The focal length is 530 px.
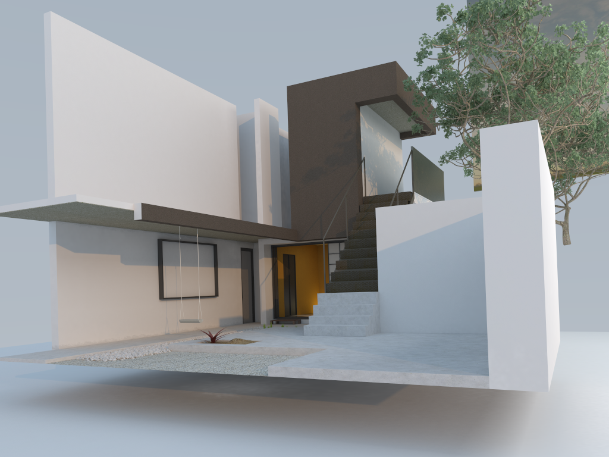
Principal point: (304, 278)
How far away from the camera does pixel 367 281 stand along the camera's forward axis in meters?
9.97

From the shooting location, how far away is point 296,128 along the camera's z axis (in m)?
12.6

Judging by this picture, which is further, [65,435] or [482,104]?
[482,104]

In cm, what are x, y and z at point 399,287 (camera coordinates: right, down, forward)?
(167, 16, 926)

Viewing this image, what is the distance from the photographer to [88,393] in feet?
28.0

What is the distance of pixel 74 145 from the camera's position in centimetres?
935

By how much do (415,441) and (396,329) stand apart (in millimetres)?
4035

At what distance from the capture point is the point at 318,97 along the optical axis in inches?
486

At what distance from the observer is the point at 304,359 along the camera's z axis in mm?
6262

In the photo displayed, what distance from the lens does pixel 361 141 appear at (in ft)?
40.2

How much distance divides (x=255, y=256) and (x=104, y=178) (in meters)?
5.30

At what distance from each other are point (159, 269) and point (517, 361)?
821cm

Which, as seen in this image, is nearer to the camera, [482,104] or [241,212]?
[482,104]

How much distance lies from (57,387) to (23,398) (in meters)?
0.93

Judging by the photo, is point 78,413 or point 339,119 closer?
point 78,413

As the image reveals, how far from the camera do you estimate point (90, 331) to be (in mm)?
9523

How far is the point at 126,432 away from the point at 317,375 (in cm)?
239

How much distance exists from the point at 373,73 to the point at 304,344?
693 cm

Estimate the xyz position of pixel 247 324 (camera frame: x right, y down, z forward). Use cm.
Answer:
(-147, 120, 1355)

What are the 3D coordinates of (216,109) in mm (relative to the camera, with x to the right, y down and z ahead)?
(-2205, -4245, 13199)

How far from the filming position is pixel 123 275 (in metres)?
10.3

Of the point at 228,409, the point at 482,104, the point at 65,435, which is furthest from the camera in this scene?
the point at 482,104

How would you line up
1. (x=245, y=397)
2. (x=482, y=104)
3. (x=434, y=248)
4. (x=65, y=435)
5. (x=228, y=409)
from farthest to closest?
(x=482, y=104) > (x=434, y=248) > (x=245, y=397) > (x=228, y=409) > (x=65, y=435)
